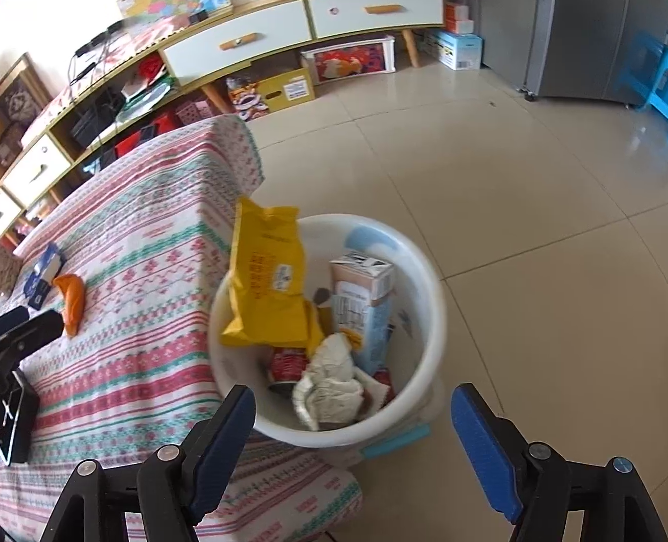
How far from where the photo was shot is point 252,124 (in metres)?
0.968

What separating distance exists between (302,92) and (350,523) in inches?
45.77

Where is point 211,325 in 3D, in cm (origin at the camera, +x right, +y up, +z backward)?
(-10.1, -4.3, -24.1)

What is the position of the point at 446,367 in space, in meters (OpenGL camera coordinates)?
(0.184, -0.155, -0.474)

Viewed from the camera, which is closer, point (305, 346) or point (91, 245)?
point (305, 346)

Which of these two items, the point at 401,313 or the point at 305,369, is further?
the point at 401,313

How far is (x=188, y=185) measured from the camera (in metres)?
0.339

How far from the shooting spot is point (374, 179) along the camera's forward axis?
71.9 cm

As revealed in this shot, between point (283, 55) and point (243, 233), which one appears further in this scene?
point (283, 55)

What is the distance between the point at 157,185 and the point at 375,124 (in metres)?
0.681

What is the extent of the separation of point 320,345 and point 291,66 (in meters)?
1.185

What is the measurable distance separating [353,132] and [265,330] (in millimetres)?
746

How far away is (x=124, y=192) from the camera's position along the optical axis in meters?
0.360

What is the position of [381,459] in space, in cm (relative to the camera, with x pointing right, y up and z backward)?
(7.0, -28.8, -41.6)

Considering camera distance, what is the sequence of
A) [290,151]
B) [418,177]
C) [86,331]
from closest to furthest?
[86,331] → [418,177] → [290,151]

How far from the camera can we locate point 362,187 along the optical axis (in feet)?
2.342

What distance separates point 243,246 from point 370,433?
6.52 inches

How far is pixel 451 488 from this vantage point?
0.372m

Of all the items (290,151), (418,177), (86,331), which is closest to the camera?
(86,331)

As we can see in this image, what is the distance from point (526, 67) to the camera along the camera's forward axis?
0.769 meters

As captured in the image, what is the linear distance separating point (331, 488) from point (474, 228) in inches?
21.54

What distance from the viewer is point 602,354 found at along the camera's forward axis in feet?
1.370

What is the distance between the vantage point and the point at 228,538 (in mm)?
143
